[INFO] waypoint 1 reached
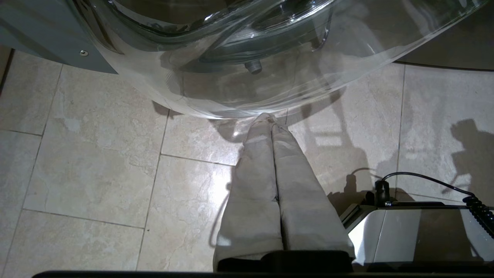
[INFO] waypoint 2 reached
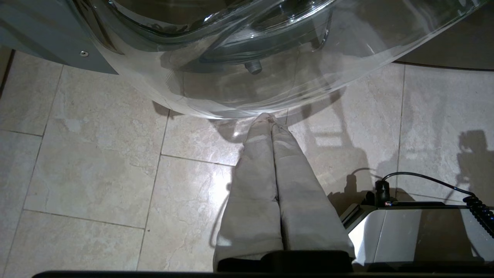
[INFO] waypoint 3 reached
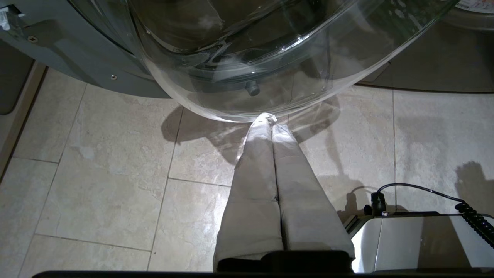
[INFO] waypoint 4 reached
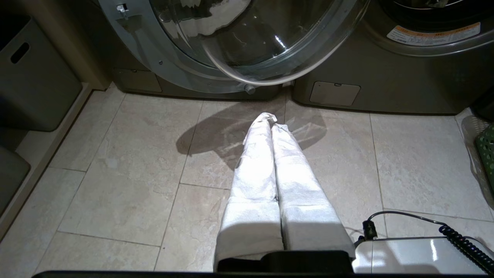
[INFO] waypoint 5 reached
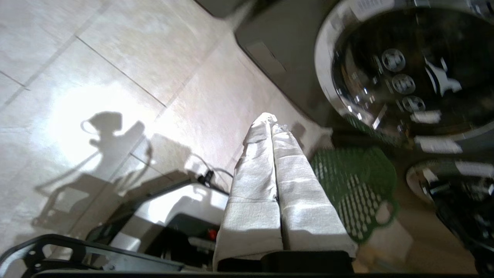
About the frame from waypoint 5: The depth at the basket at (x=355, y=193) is 1.24 m.
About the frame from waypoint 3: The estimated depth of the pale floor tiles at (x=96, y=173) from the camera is 0.76 m.
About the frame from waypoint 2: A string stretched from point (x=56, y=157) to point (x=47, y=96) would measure 0.18 m.
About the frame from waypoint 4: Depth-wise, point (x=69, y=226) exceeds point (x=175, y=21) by 0.37 m.
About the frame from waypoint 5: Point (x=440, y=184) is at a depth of 1.04 m.
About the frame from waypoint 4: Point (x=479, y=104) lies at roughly 0.96 m from the camera.
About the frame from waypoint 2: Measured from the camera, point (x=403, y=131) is 0.73 m away.
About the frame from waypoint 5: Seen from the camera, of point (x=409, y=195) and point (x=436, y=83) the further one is point (x=409, y=195).
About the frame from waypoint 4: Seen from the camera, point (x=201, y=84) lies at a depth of 0.57 m.
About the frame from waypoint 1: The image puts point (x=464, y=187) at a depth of 0.71 m.
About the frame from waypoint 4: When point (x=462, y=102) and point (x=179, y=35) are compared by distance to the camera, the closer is point (x=179, y=35).
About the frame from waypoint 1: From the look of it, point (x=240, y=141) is 0.73 m from the camera.
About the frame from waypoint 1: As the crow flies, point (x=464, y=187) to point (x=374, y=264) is 0.49 m.
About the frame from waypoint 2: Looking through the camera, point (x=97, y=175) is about 0.71 m away.
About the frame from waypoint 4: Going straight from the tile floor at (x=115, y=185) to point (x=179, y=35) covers 0.64 m.
